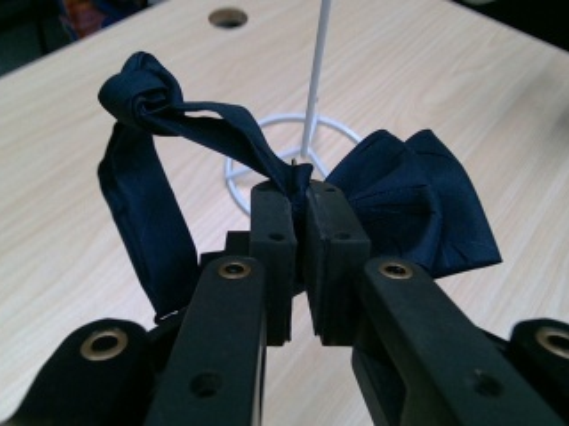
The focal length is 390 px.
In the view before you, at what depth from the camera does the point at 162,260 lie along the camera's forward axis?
0.404 ft

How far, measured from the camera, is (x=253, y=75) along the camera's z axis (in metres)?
0.424

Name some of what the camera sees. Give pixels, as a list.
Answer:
- navy bow tie [409, 206]

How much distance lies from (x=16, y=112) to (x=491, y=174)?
46.2cm

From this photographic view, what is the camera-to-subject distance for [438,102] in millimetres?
422

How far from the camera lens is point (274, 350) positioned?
0.263 metres

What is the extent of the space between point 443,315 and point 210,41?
18.11 inches

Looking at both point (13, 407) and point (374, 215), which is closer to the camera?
point (374, 215)

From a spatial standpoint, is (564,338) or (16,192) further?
(16,192)

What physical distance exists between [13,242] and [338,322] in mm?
301

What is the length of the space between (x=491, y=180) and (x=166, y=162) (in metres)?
0.300

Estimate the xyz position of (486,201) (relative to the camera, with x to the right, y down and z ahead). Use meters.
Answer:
(0.179, -0.010, 0.351)

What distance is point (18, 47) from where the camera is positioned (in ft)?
4.311

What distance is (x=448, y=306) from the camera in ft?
0.218

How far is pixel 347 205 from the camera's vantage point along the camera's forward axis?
0.101m

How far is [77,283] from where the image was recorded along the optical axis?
27.7 cm

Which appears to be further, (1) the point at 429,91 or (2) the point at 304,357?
(1) the point at 429,91

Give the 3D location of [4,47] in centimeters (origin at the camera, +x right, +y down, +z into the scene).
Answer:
(-99.0, -58.8, 130.9)
